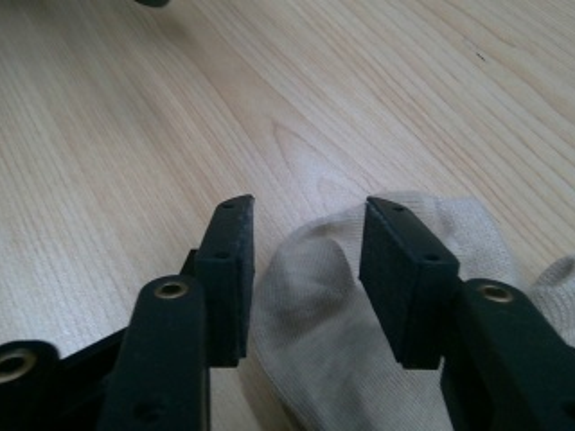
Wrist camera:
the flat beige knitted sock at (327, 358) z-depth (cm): 11.1
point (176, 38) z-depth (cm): 17.7
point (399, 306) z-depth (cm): 7.9
